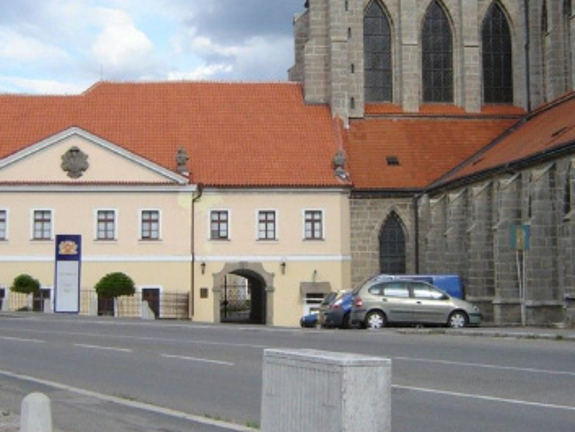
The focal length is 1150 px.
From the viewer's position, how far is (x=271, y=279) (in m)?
53.0

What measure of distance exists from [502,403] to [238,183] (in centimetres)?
3950

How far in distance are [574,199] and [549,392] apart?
76.6 feet

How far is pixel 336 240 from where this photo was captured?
5359 centimetres

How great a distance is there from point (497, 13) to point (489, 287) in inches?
723

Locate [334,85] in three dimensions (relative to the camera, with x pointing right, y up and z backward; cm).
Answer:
(237, 653, -5738)

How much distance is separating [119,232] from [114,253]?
3.24 ft

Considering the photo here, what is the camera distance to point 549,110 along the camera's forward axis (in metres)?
53.4

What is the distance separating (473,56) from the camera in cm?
5848

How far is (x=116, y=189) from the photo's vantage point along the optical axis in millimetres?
52479

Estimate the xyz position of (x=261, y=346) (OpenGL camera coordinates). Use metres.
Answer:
(-0.58, -2.91, -25.92)

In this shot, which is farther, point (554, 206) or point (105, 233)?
point (105, 233)

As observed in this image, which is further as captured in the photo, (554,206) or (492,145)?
(492,145)

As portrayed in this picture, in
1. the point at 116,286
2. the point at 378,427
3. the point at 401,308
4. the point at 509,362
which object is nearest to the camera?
the point at 378,427

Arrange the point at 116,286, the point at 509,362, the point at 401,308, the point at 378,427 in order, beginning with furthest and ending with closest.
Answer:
1. the point at 116,286
2. the point at 401,308
3. the point at 509,362
4. the point at 378,427

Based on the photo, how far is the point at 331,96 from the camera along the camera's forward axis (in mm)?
57539

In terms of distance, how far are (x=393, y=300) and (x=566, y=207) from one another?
30.4ft

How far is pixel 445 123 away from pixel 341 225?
28.3ft

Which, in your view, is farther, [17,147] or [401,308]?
[17,147]

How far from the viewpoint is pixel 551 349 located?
23546 mm

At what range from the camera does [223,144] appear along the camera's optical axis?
55.5 meters

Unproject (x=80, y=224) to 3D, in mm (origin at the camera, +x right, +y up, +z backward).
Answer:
(-9433, -368, -52389)

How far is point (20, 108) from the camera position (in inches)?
2245
